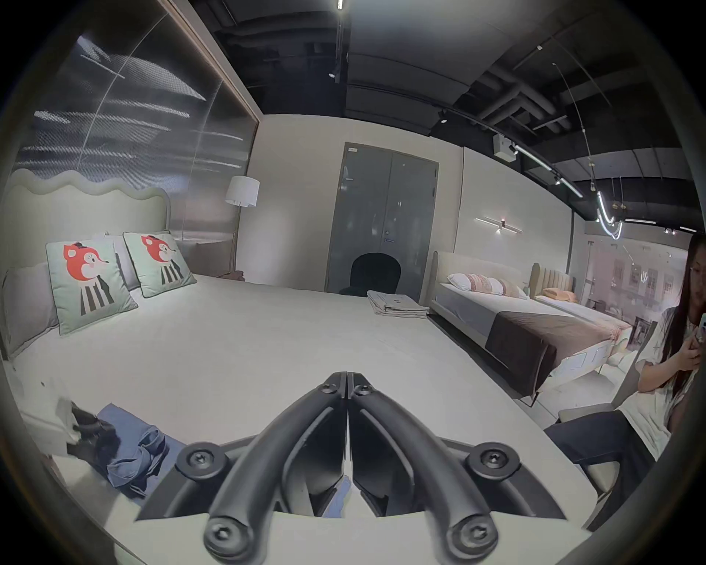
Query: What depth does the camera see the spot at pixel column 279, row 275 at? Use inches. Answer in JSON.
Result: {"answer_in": 112.9}
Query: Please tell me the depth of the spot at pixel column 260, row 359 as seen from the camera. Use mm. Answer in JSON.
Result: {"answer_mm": 519}
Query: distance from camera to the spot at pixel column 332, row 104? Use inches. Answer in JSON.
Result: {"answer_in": 95.9}
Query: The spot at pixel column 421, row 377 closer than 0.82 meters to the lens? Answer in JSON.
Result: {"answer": true}
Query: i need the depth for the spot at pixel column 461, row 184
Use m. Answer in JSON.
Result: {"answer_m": 2.792}
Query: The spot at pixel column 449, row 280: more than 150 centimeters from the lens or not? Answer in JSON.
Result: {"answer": true}
